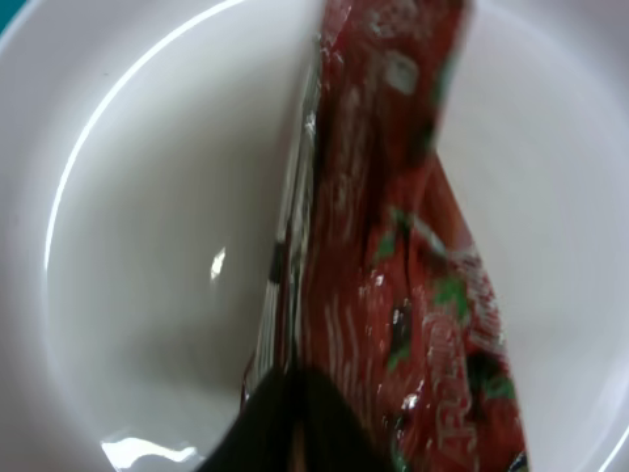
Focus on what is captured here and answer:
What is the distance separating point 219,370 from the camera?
0.10 m

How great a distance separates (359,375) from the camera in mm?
102

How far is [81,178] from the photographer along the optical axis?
3.63 inches

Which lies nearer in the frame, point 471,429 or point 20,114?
point 20,114

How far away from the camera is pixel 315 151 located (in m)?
0.10

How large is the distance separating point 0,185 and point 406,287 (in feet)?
0.30

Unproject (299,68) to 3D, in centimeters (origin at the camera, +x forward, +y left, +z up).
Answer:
(10.0, 0.4, 3.9)

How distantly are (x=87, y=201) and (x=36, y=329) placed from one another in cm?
3.2

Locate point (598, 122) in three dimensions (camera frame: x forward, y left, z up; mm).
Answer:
(99, -65, 26)

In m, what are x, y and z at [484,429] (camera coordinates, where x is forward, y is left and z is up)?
(0.108, -0.043, -0.049)

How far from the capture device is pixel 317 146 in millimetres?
98

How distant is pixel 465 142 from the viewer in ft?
0.34

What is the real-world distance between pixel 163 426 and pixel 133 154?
6.6 cm

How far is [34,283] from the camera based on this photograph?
0.303 feet

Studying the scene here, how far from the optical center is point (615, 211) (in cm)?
10.1

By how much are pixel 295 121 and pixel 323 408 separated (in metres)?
0.06

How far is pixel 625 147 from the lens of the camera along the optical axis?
3.87 inches

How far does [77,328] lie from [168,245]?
0.093 feet

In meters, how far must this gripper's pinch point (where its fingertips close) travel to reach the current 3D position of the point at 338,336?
0.02

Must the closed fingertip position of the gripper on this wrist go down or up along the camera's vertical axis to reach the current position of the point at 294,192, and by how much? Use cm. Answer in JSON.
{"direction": "up", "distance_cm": 4.5}

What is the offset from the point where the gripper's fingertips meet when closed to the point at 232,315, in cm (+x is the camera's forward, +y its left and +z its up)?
(1.0, 1.6, 1.5)

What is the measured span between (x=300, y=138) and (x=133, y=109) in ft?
0.13

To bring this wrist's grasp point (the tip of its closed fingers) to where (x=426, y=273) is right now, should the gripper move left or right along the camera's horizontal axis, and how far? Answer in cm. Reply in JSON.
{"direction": "right", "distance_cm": 3.1}

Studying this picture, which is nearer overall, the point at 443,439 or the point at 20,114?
the point at 20,114
